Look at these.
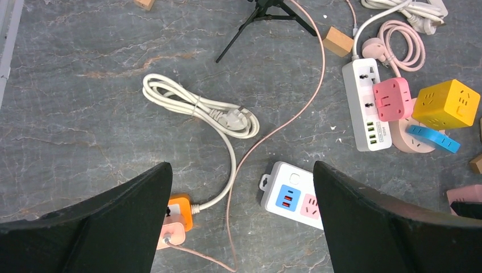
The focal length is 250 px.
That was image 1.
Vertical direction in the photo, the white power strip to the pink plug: up.
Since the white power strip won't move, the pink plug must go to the left in the image to meet it.
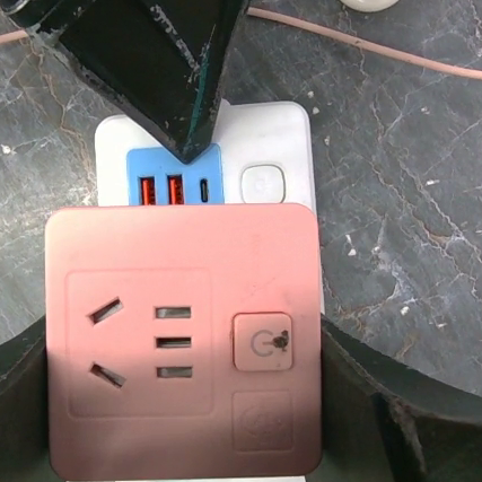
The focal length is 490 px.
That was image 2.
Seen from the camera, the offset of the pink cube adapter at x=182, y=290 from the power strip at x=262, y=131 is 0.03 m left, 0.05 m down and 0.07 m back.
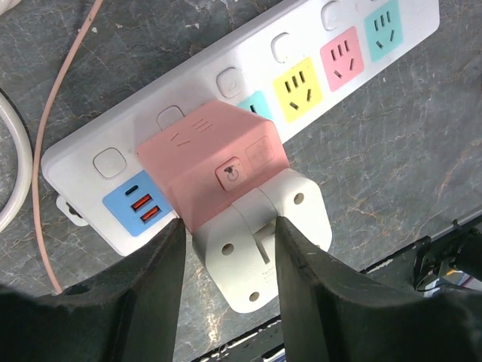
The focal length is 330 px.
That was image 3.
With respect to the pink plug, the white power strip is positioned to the right in the frame.
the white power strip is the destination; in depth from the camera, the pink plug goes farther
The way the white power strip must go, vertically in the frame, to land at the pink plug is down.
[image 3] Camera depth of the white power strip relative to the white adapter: farther.
